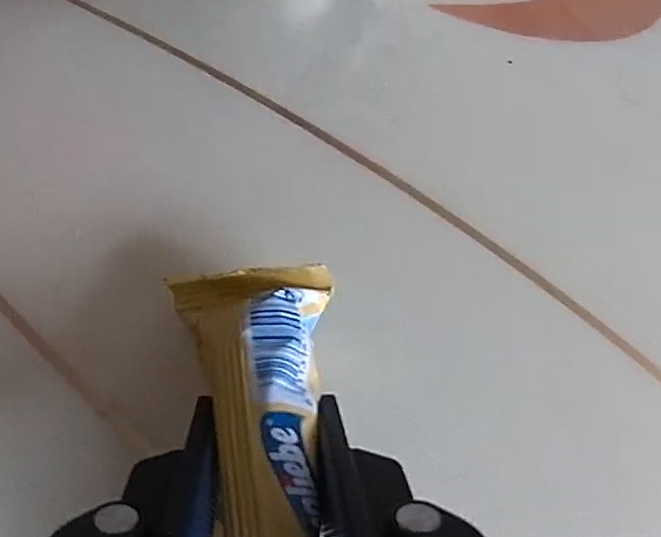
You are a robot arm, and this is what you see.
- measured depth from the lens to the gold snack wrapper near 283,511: 8.5 cm
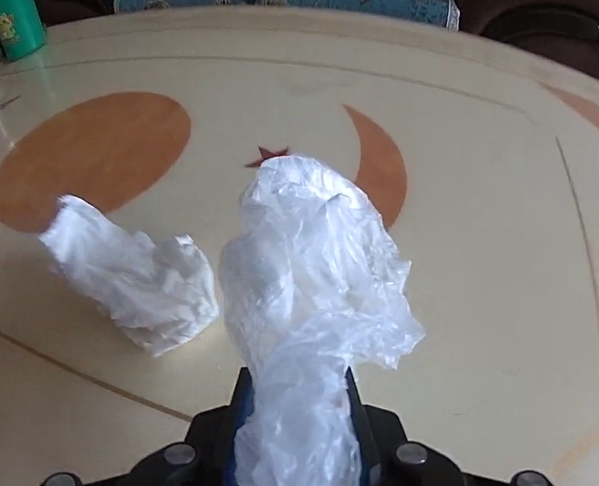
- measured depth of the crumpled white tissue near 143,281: 17.3 cm
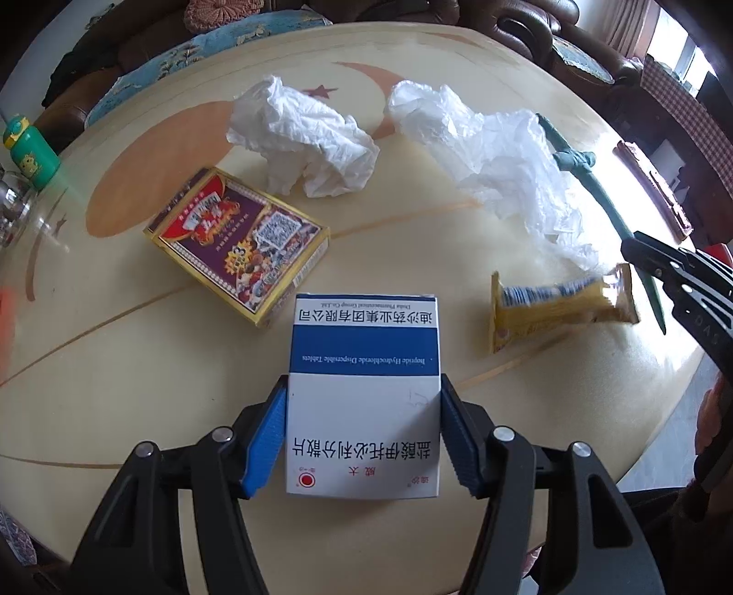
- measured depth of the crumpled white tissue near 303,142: 12.0 cm
